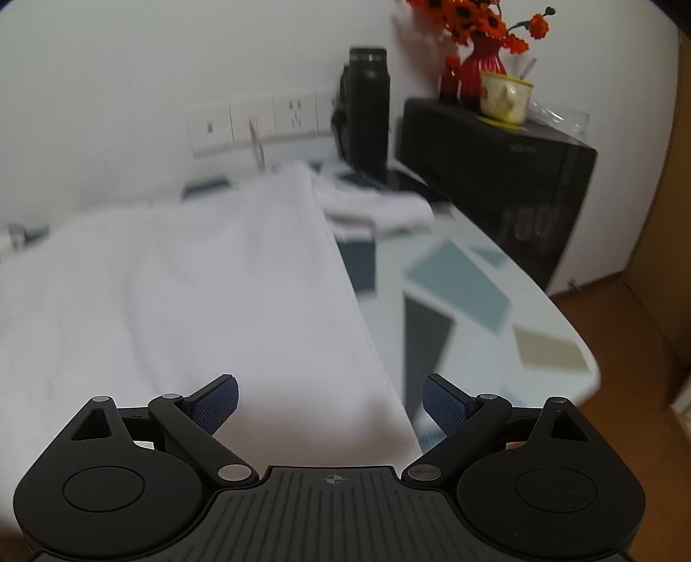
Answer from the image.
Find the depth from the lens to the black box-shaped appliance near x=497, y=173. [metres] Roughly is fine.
about 0.41 metres
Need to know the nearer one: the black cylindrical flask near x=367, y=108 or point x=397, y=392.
point x=397, y=392
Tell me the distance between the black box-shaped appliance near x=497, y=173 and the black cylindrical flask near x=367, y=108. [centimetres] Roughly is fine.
about 27 centimetres
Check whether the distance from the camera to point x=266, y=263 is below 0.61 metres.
yes
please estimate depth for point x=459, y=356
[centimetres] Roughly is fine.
about 27 centimetres
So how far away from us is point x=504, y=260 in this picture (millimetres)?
about 375 millimetres
